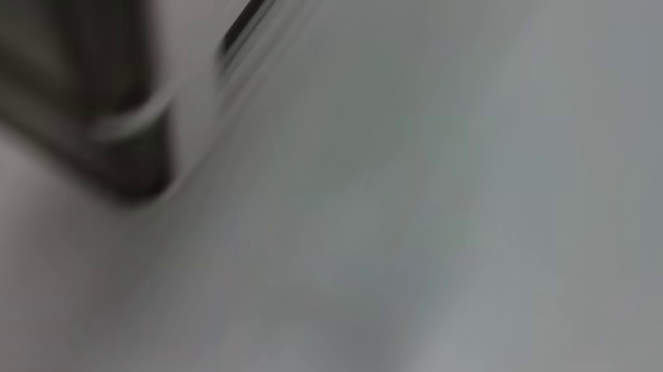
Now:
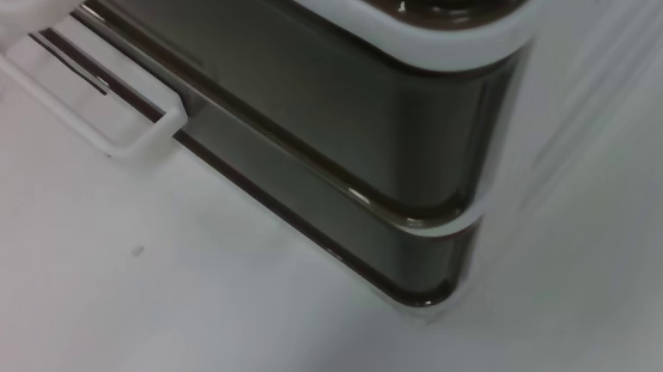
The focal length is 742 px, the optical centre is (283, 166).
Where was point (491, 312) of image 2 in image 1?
[202, 204]
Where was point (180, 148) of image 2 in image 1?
out of view
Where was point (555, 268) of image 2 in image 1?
[256, 161]
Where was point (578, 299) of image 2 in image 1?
[275, 186]
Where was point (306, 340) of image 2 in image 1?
[33, 247]
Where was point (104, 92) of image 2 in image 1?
out of view
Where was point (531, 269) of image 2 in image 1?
[236, 164]
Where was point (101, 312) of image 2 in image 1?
out of view
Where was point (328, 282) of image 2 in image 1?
[51, 192]
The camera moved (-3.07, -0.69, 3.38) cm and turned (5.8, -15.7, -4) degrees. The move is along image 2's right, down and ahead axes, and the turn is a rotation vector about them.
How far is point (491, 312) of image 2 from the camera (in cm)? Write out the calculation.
Match in image 1: (202, 204)
Lens distortion: small
With the camera's turn undone = (202, 204) rotated by (-5.8, 15.7, 4) degrees = (402, 282)
Parallax in x = 402 − 491 = -89 px
Pixels from centre = 402 − 283 = 119 px
Depth = (focal length × move right − pixels from centre × move ahead) ÷ parallax = (742 × (-3.07) − 119 × 3.38) ÷ (-89) = (-2277.94 − 402.22) ÷ (-89) = -2680.16 ÷ (-89) = 30.1 cm
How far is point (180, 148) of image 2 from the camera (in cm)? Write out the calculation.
Match in image 1: out of view, so can't triangulate
Estimated depth ≈ 34.6 cm
